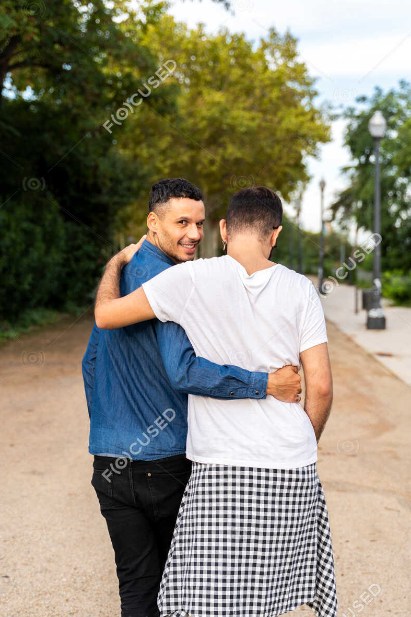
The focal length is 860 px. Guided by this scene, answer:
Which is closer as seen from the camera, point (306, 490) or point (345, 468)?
point (306, 490)

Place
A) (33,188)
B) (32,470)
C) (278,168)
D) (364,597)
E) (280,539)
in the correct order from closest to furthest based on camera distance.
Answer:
(280,539)
(364,597)
(32,470)
(33,188)
(278,168)

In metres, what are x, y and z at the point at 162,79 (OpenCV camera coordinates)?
(-0.93, -4.90, 18.72)

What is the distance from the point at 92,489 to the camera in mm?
6291

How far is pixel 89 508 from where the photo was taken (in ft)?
19.6

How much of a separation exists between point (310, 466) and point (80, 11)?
52.2ft

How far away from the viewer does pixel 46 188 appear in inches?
847

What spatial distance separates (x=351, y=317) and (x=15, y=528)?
1934 cm

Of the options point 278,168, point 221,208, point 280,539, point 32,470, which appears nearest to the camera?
point 280,539

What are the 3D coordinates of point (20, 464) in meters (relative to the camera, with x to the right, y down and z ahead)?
(-1.56, 1.31, 7.14)

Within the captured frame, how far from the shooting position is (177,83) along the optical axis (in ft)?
65.4

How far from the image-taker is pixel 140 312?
8.74ft

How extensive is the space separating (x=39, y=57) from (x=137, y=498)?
1548 cm

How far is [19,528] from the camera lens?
5.42 meters

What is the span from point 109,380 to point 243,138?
27197mm

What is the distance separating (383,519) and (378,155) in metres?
14.1

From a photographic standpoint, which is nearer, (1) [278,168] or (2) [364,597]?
(2) [364,597]

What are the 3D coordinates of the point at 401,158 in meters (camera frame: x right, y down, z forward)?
(6.05, -4.62, 26.99)

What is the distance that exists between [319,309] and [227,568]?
86cm

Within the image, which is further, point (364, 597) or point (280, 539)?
point (364, 597)

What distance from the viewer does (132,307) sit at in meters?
2.67

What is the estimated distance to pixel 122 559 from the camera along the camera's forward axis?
2.84 m

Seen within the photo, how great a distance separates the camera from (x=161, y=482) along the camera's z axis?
2811 millimetres
